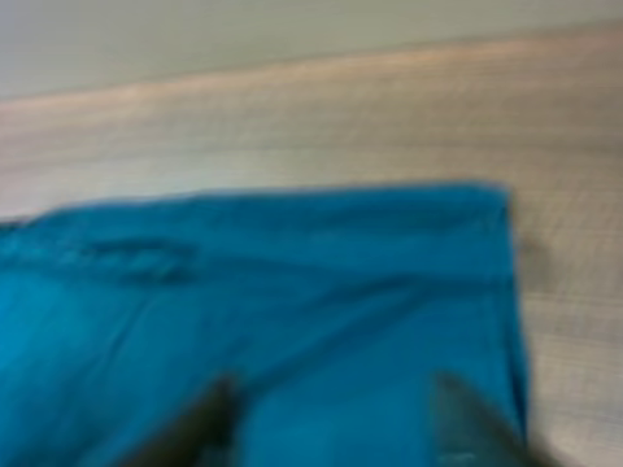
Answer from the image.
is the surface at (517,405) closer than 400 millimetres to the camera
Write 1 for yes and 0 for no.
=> 1
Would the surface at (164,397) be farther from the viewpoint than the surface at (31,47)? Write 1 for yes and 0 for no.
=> 0
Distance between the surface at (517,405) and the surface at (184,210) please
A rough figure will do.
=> ~294 millimetres
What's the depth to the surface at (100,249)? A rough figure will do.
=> ~393 millimetres
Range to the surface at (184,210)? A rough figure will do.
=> ~375 millimetres
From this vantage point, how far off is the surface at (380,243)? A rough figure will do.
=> ~302 millimetres
